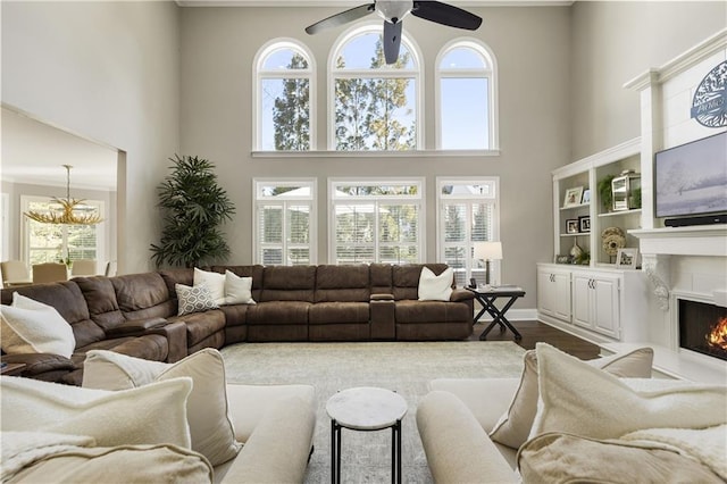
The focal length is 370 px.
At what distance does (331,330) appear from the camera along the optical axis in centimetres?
472

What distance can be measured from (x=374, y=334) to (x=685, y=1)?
4986 millimetres

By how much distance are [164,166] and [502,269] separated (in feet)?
18.5

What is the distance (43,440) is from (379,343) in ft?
13.7

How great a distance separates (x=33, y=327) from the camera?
238cm

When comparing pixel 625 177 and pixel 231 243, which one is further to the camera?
pixel 231 243

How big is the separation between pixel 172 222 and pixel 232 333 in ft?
7.24

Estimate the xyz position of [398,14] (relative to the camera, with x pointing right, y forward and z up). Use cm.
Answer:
(28, 293, 183)

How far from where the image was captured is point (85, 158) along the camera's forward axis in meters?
6.12

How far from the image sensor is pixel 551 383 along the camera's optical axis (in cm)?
87

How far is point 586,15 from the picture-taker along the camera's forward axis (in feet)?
18.4

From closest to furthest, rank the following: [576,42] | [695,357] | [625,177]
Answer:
[695,357], [625,177], [576,42]

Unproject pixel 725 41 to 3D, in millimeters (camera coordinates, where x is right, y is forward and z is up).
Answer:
(2982, 3012, 1652)

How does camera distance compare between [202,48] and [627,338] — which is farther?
[202,48]

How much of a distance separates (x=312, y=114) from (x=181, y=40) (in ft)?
8.14

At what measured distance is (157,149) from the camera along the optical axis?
5.45 metres

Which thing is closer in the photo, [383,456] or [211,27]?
[383,456]

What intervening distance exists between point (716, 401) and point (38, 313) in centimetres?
345

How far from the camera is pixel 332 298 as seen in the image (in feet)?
17.3

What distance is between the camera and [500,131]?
19.9 feet

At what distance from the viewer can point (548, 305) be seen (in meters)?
5.64

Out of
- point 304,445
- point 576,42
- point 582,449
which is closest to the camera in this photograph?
point 582,449

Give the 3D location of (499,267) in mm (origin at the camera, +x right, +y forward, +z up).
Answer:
(2246, 6047, -423)
